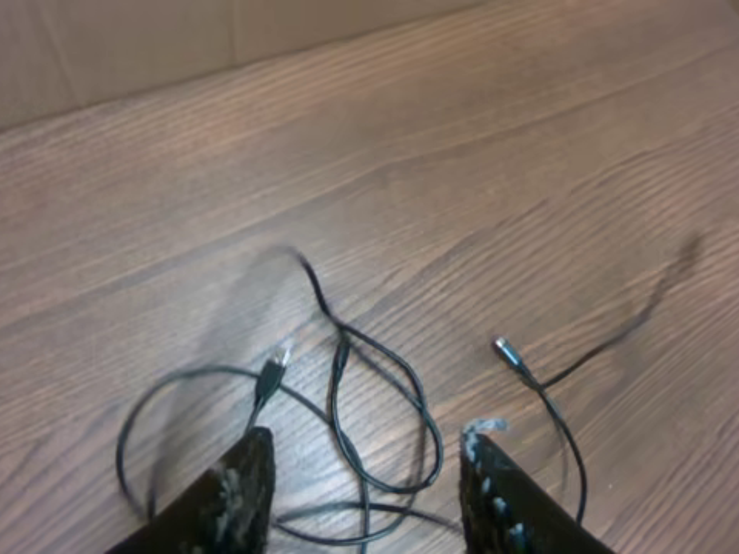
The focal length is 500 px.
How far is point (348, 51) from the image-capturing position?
53.9 cm

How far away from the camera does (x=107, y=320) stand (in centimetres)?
39.3

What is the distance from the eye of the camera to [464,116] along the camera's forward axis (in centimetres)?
54.5

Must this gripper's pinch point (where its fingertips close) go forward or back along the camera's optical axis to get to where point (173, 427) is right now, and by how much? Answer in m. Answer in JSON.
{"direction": "forward", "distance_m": 0.283}

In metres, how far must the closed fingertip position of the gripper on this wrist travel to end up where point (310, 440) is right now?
0.321

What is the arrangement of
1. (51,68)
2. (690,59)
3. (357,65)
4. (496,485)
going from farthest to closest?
(690,59) > (357,65) > (51,68) > (496,485)

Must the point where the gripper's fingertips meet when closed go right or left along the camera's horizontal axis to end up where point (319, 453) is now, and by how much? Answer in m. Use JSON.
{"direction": "left", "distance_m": 0.040}

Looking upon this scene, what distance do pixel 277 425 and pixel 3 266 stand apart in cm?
24.6

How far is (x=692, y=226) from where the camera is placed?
22.41 inches

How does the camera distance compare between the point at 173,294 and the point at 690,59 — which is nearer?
the point at 173,294

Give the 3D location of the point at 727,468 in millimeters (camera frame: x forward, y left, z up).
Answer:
(475, -347, -186)

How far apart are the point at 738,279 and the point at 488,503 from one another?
24.90 inches

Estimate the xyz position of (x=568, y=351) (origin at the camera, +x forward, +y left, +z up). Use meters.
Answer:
(0.478, -0.192, -0.072)

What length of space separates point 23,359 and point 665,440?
1.825ft

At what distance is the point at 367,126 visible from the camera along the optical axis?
51.1 centimetres

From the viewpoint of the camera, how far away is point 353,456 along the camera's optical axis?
0.400 metres

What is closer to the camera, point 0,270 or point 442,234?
point 0,270

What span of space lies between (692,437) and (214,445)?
44.3 centimetres

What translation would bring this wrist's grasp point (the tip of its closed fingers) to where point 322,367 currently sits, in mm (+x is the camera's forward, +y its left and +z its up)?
(324, 39, -41)

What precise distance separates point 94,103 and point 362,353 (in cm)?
32.9

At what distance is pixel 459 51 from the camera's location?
57.7 centimetres

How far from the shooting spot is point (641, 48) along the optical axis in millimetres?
656

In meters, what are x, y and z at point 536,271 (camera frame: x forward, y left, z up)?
(0.499, -0.168, 0.005)

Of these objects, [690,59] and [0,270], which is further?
[690,59]

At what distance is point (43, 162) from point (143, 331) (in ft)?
0.567

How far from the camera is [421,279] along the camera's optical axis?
46.8cm

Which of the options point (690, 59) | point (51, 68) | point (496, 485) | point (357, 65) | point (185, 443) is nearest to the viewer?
point (496, 485)
